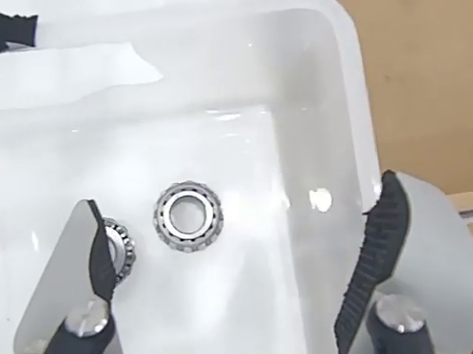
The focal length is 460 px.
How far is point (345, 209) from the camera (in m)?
0.178
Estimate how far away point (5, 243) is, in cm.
24.6
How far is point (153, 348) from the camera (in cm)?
24.4
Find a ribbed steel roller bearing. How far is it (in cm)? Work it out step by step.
Location: (189, 215)
Endpoints: (188, 181), (188, 251)
Size in pixels = 251 - 181 = 70 px
Physical size ≈ 3.7 cm
Distance from the camera = focal length × physical size / size in pixels = 460 × 3.7 / 70 = 24.3 cm
